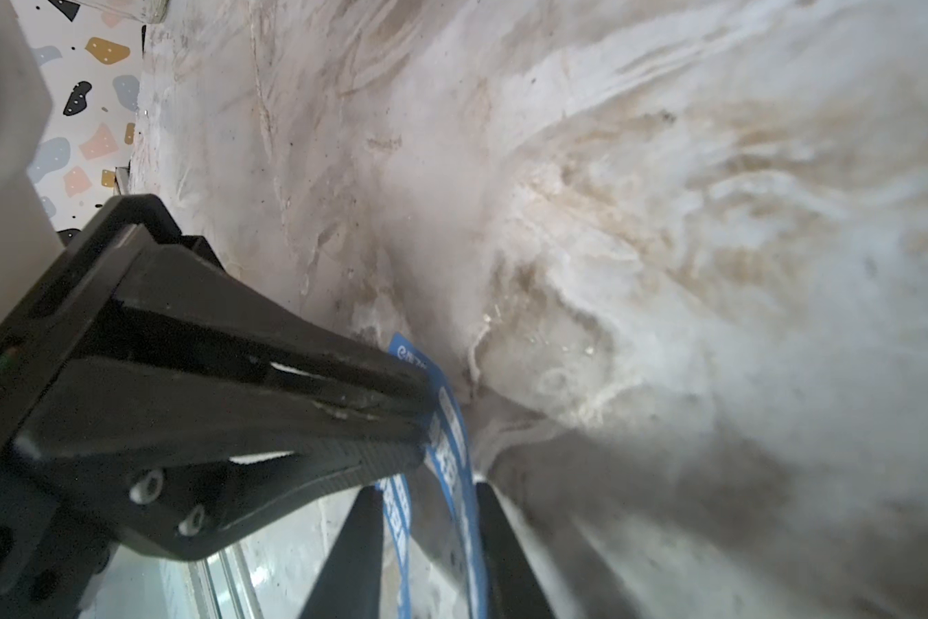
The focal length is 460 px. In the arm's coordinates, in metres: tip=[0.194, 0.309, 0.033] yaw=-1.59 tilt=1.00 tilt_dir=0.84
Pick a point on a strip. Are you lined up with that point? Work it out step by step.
Strip: at (449, 450)
Spot straight below the gripper: (490, 487)
Gap right in the image ≈ -0.011 m
Gap up in the image ≈ 0.006 m
Image right, in the arm's axes = (cos(yaw), sin(yaw)) = (cos(-1.59), sin(-1.59)) = (-0.019, -1.000)
Image up, in the arm's axes = (-sin(yaw), cos(yaw)) = (1.000, -0.019)
Move = gap right × image right + gap up × image up = -0.011 × (-0.019, -1.000) + 0.006 × (1.000, -0.019) = (0.006, 0.011) m
New position = tip + move = (0.194, 0.309) + (0.006, 0.011) = (0.200, 0.320) m
Distance to move = √(0.006² + 0.011²) = 0.013 m
Lined up (within 0.02 m)? 0.013 < 0.02, so yes
